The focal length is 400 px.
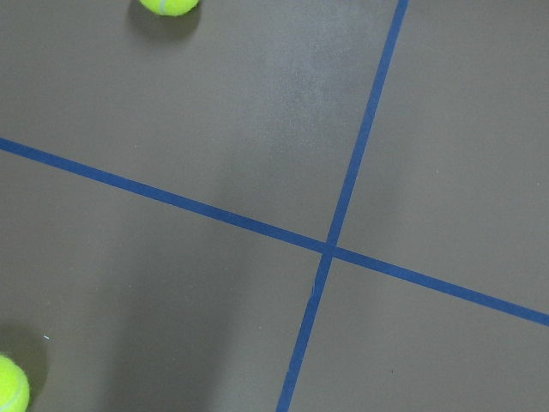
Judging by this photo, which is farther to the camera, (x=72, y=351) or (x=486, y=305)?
(x=486, y=305)

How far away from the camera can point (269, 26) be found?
15.29 inches

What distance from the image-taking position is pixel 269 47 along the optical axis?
385 millimetres

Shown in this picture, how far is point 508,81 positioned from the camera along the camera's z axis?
1.306ft

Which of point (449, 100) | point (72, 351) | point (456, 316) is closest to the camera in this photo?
point (72, 351)

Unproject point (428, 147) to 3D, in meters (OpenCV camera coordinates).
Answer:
(0.148, -0.055, 0.382)

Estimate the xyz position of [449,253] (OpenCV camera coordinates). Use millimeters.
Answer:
(163, 46, 368)

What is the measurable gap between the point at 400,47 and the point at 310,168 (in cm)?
15.5

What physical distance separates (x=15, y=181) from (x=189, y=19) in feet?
0.718

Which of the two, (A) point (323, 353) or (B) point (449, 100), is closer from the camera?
(A) point (323, 353)

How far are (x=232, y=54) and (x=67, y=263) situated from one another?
0.797ft

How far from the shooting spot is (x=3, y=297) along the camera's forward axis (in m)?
0.334

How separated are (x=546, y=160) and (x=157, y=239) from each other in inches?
15.01

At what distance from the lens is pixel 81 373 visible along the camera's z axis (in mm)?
330

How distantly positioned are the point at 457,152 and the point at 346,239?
0.457ft

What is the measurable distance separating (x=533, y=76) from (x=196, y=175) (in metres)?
0.352

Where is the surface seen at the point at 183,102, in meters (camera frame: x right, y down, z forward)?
(-0.086, -0.096, 0.371)

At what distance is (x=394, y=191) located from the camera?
1.222 ft

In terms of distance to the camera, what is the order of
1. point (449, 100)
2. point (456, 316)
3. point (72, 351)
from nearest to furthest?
1. point (72, 351)
2. point (456, 316)
3. point (449, 100)

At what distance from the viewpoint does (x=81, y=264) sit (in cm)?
34.3

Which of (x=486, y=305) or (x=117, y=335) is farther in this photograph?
(x=486, y=305)

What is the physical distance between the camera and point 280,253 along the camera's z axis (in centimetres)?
35.7

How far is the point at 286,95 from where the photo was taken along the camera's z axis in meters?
0.379
